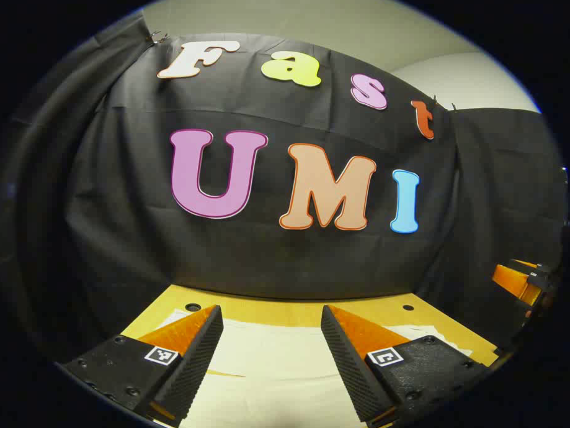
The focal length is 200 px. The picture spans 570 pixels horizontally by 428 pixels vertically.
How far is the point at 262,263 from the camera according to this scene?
644 mm

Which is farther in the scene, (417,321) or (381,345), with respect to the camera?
(417,321)

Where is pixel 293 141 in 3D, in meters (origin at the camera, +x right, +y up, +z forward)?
(0.031, 0.271, 0.614)

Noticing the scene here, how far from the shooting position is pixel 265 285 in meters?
0.66

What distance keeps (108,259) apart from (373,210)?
108.4cm

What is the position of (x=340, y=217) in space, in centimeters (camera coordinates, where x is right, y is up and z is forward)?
(18.1, -1.3, 63.3)

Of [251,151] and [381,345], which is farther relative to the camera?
[251,151]

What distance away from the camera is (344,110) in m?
0.64

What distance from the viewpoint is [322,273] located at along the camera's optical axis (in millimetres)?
665

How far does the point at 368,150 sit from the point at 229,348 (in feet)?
2.71

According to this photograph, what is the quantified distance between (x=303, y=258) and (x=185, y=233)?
413 millimetres

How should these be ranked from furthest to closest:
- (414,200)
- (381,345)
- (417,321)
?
(414,200) > (417,321) > (381,345)

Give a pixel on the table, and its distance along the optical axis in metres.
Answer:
(300, 311), 0.616 metres

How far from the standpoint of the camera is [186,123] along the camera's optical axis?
1.838 feet

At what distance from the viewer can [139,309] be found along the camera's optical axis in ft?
1.97

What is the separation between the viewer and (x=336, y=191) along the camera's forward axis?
62.9 cm

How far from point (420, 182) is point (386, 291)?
52.0 cm

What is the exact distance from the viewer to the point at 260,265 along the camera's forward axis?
644 millimetres
